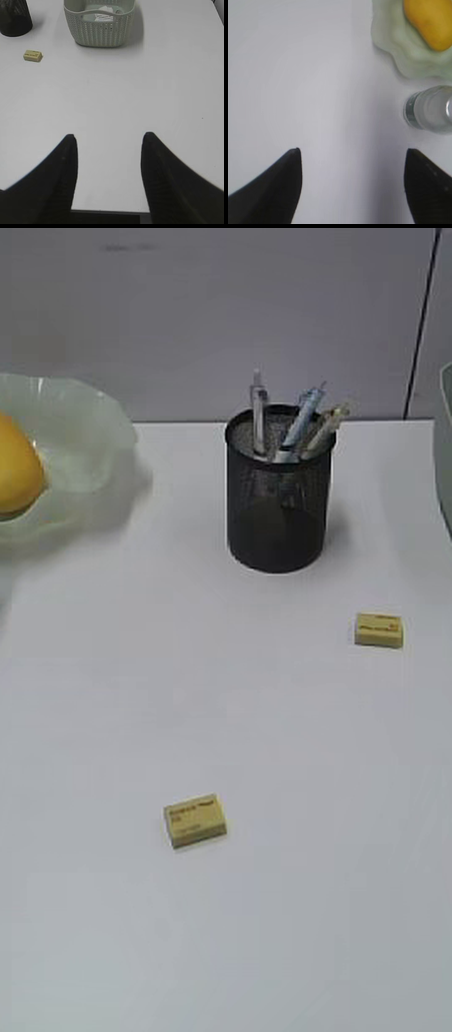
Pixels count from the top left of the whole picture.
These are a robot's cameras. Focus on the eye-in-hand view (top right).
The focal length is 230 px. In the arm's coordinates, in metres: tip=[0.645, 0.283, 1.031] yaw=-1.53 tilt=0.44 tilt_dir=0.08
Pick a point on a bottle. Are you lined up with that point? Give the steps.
Bottle: at (441, 109)
Going straight down, the gripper lands at: (353, 134)
Gap right in the picture: about 0.085 m
Gap up in the picture: about 0.035 m
Picture right, in the arm's axes = (cos(yaw), sin(yaw)) = (cos(-1.53), sin(-1.53)) = (0.041, -0.999)
Picture up, in the arm's axes = (-sin(yaw), cos(yaw)) = (0.999, 0.041)
Move = gap right * picture right + gap up * picture up = 0.085 * (0.041, -0.999) + 0.035 * (0.999, 0.041) = (0.038, -0.083) m
Goal = tip + move = (0.645, 0.283) + (0.038, -0.083) = (0.683, 0.200) m
Length of the move = sqrt(0.038^2 + (-0.083)^2) = 0.091 m
Lined up (within 0.02 m)? 0.091 >= 0.02, so no
